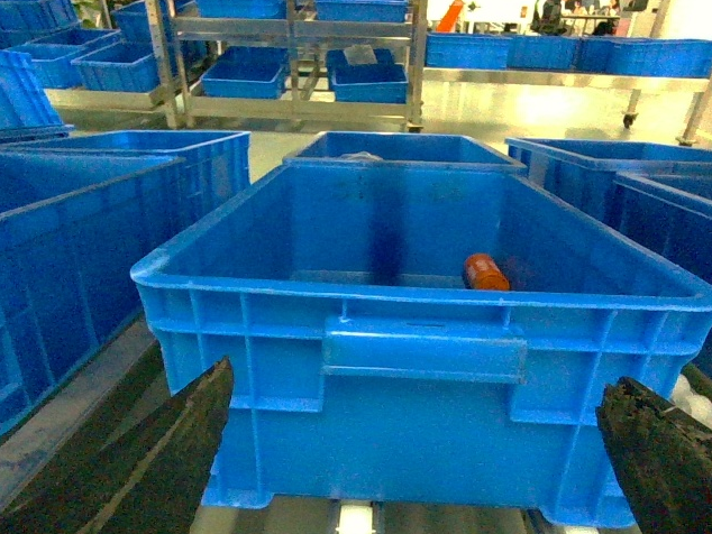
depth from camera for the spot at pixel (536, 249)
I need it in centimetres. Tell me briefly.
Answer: Around 48.8 cm.
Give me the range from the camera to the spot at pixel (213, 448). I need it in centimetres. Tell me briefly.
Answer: Maybe 9.5 cm.
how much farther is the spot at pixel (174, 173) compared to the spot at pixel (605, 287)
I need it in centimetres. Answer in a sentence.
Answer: I'd say 30.4 cm.
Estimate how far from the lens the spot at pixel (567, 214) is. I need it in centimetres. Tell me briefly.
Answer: Close to 41.5 cm.
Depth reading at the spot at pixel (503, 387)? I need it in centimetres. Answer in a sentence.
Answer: Its depth is about 24.7 cm.
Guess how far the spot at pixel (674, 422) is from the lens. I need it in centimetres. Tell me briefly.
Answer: About 7.9 cm.
